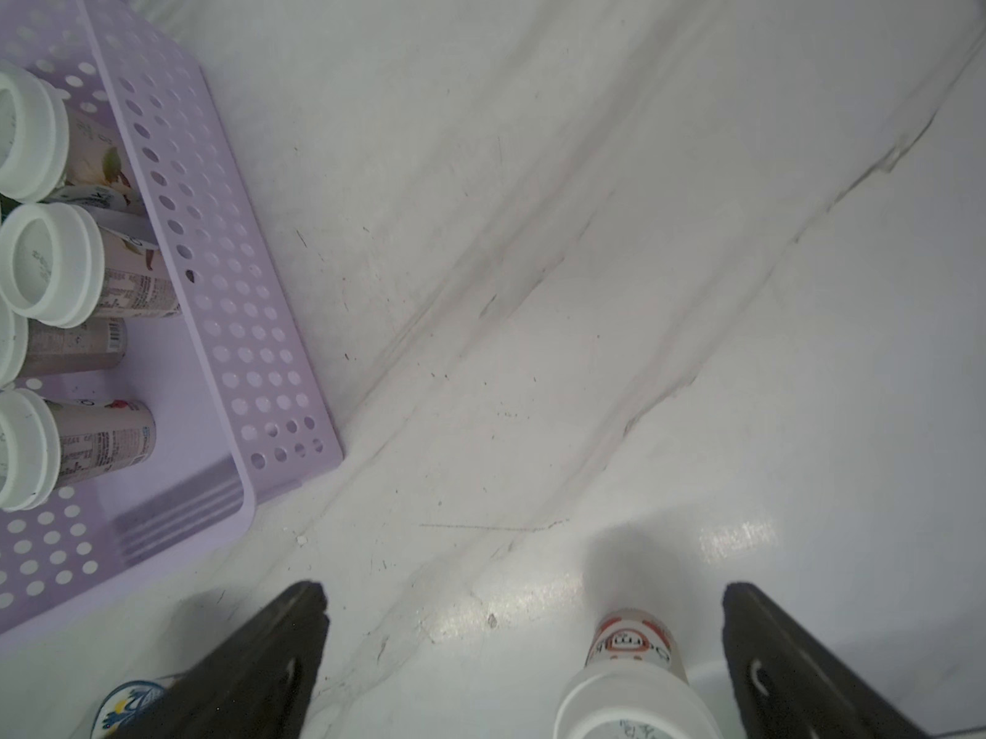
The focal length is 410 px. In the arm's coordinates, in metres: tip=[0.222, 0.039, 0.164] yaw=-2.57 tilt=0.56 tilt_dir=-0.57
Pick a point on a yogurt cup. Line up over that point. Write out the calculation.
Yogurt cup: at (73, 273)
Where the gripper would land: (590, 474)
Error right in the image ≈ -0.291 m
Error up in the image ≈ 0.106 m
Image right, in the arm's axes = (cos(yaw), sin(yaw)) = (cos(-2.57), sin(-2.57)) = (-0.841, -0.541)
Image up, in the arm's axes = (-sin(yaw), cos(yaw)) = (0.541, -0.841)
Move = error right · image right + error up · image up = -0.291 · (-0.841, -0.541) + 0.106 · (0.541, -0.841) = (0.302, 0.068) m
Goal = tip + move = (0.222, 0.039) + (0.302, 0.068) = (0.524, 0.107) m
Length of the move = √(0.302² + 0.068²) = 0.310 m
Lined up already (within 0.02 m)? 0.310 ≥ 0.02, so no
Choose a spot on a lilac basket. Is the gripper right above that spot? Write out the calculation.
Lilac basket: at (216, 367)
Where the gripper would land: (590, 474)
Error right in the image ≈ -0.185 m
Error up in the image ≈ 0.055 m
Image right, in the arm's axes = (cos(yaw), sin(yaw)) = (cos(-2.57), sin(-2.57)) = (-0.841, -0.541)
Image up, in the arm's axes = (-sin(yaw), cos(yaw)) = (0.541, -0.841)
Move = error right · image right + error up · image up = -0.185 · (-0.841, -0.541) + 0.055 · (0.541, -0.841) = (0.185, 0.054) m
Goal = tip + move = (0.222, 0.039) + (0.185, 0.054) = (0.407, 0.093) m
Length of the move = √(0.185² + 0.054²) = 0.193 m
Lined up (within 0.02 m)? 0.193 ≥ 0.02, so no
